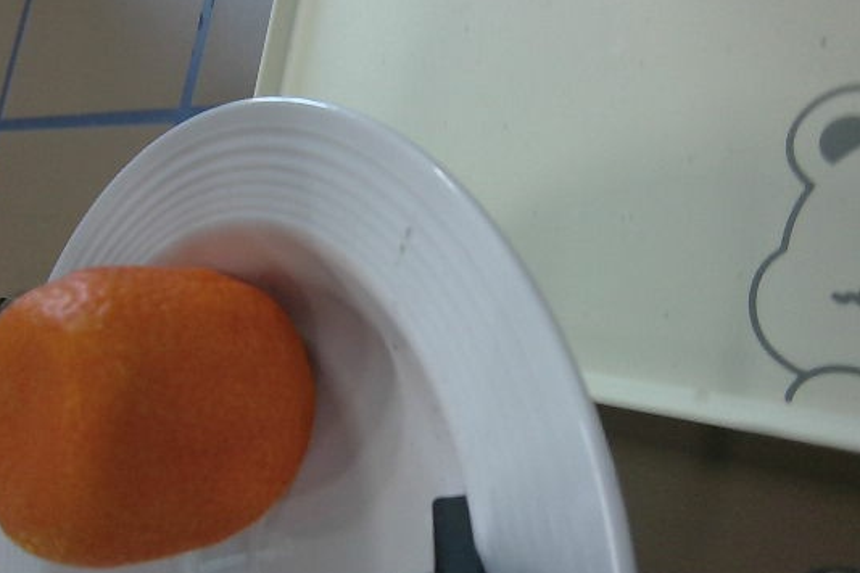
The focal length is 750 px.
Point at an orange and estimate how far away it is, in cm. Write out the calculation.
Position in the image: (142, 395)
Edge pixels: (140, 267), (140, 560)
Apparent span = 560 - 267 = 293 px
Real span: about 6.3 cm
Distance = focal length * real span / apparent span = 750 * 6.3 / 293 = 16.1 cm
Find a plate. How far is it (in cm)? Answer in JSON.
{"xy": [450, 383], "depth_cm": 12.2}
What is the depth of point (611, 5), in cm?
29.7
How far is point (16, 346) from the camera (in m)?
0.158
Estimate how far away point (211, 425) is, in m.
0.162
